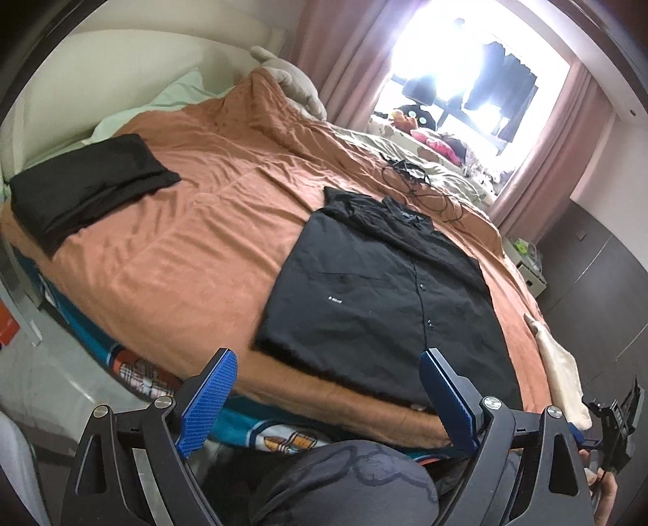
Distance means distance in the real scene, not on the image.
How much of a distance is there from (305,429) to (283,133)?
0.897 m

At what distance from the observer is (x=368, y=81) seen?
122.9 cm

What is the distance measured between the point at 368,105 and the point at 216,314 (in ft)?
5.544

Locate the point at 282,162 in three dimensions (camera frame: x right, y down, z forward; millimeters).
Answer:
(-133, -379, 716)

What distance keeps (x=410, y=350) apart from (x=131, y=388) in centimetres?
45.4

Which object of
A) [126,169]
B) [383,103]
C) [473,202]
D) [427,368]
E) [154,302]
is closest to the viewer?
[427,368]

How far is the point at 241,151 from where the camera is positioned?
634mm

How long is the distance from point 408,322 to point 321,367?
0.177 m

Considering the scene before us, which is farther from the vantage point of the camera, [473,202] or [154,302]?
[473,202]

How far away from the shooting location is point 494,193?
172.3cm

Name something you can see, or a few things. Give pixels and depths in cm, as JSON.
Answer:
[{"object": "rust-orange bedspread", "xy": [195, 243], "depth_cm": 32.4}]

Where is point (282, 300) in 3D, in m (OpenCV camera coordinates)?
(-0.049, 0.021, 0.289)

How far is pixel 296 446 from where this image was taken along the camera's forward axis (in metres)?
0.365

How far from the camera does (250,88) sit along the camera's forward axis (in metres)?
0.738

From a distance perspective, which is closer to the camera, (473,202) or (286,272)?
(286,272)

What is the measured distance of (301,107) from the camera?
37.93 inches

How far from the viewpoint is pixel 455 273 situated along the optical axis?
569mm

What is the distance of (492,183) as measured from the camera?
1710 mm
